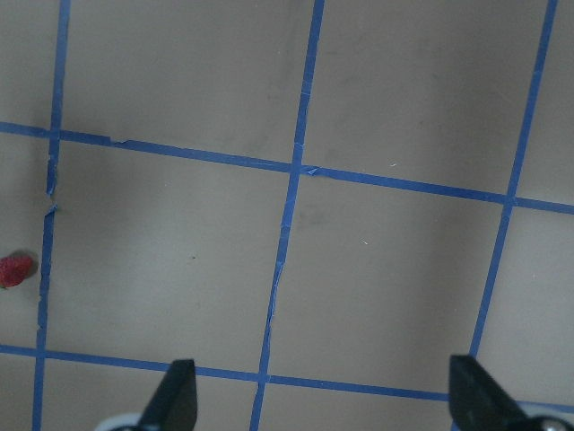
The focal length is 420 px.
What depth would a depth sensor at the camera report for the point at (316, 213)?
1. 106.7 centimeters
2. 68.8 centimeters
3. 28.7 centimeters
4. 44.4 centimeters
4. 44.4 centimeters
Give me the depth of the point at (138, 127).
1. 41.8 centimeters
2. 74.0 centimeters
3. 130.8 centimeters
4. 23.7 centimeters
1. 41.8 centimeters
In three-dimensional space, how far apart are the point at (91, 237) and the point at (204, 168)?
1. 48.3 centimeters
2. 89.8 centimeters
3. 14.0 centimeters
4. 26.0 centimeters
3. 14.0 centimeters
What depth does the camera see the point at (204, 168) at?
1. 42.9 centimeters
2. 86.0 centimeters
1. 42.9 centimeters
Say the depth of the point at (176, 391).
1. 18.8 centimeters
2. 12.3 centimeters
2. 12.3 centimeters
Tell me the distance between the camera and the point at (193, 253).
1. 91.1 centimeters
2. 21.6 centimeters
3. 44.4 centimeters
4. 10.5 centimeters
3. 44.4 centimeters
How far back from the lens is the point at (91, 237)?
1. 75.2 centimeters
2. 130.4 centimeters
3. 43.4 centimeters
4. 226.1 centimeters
3. 43.4 centimeters
